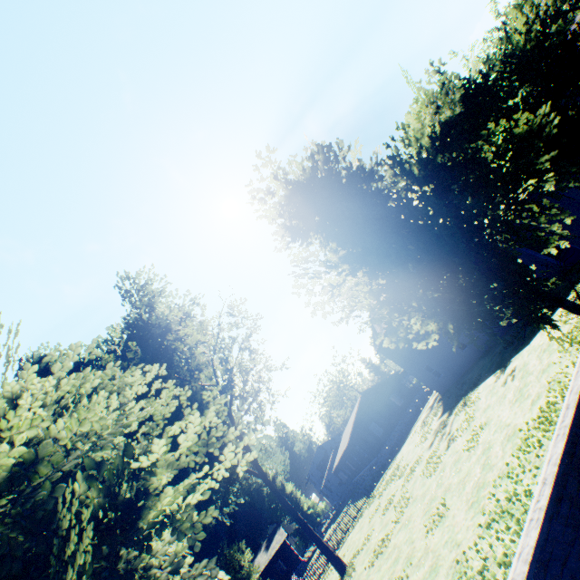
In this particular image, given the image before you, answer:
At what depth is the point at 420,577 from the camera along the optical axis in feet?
27.4

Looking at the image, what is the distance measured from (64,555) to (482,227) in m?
5.87

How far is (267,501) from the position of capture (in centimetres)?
5962

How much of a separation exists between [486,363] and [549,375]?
10326 mm

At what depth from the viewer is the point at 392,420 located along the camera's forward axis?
37.1 m

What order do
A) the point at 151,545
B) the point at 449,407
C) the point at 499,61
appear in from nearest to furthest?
the point at 151,545
the point at 499,61
the point at 449,407

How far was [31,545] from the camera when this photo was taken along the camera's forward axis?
2.13 m

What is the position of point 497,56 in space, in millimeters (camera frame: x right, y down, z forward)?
(6097, -6871, 8539)

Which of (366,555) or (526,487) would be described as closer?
(526,487)

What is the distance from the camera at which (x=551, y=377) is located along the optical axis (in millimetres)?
8750

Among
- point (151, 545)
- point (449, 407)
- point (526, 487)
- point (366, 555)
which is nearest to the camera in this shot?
point (151, 545)

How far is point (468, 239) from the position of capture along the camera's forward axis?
12.9ft

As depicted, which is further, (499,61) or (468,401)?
(468,401)

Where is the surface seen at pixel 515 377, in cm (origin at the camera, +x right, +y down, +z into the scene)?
(909, 353, 1171)

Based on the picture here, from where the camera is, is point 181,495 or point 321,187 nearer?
point 181,495

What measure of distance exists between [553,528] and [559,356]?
693 cm

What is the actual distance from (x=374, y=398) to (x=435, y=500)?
2908cm

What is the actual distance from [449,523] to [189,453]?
33.9 ft

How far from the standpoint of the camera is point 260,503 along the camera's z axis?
55531 mm

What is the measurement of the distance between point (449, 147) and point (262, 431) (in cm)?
2837

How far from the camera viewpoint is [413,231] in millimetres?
4785

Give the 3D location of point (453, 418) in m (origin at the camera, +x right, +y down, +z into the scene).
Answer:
(9.58, 7.51, 16.98)

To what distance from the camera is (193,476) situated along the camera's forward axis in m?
2.37
